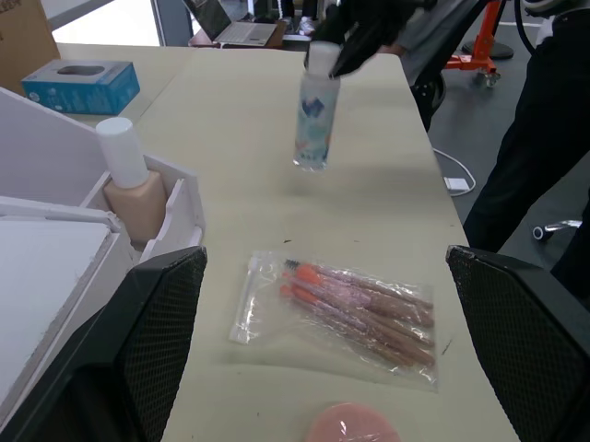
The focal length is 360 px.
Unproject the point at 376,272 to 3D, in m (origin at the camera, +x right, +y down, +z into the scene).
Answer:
(0.066, 0.044, 0.299)

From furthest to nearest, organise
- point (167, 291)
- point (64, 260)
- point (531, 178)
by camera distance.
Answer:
point (531, 178)
point (64, 260)
point (167, 291)

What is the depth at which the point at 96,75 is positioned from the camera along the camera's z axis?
48.7cm

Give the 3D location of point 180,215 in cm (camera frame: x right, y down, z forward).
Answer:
(-9.0, -0.3, 28.0)

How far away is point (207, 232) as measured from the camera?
0.339 meters

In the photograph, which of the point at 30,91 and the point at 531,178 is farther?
the point at 531,178

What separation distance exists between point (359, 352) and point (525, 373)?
7.54 inches

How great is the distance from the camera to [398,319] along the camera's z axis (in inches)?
10.48

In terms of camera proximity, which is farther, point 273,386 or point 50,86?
point 50,86

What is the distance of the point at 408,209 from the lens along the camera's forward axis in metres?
0.358

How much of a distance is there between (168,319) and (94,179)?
0.252 metres

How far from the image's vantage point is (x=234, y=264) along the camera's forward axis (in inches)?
12.19

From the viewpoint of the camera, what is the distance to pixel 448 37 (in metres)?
0.945

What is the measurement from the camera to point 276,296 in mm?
284

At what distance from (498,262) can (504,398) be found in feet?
0.093

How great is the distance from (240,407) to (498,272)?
19.9 cm

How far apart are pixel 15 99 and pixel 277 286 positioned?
0.753 feet

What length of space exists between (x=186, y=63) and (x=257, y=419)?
61.6 cm

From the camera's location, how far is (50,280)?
15.0 centimetres

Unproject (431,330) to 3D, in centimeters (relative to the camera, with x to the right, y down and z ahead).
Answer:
(9.7, 8.0, 26.0)

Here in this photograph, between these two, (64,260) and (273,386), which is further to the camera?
(273,386)

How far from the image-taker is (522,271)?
74 mm

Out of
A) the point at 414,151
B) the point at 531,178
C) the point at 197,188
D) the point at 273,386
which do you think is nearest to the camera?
the point at 273,386
